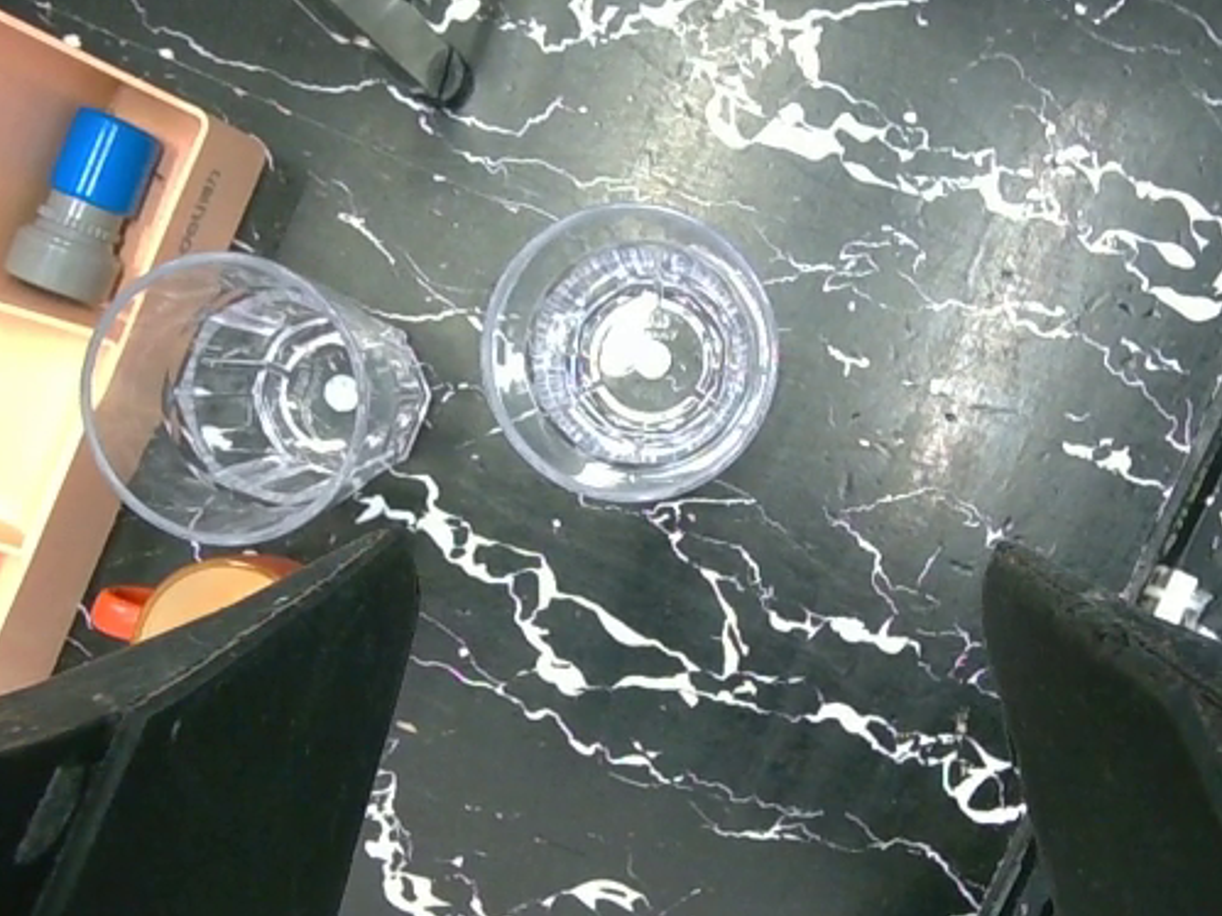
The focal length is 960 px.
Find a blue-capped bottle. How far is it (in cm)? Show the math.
Pixel: (67, 248)
Endpoints: (49, 290), (131, 126)
Apparent size = √((131 − 49)² + (290 − 126)²) = 183 px
True size ≈ 6.4 cm
Distance from the camera = focal length × true size / apparent size = 960 × 6.4 / 183 = 33.6 cm
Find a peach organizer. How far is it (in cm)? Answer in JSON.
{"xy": [28, 505], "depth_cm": 33.9}
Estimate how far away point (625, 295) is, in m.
0.351
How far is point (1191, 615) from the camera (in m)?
0.362
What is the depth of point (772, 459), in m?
0.360
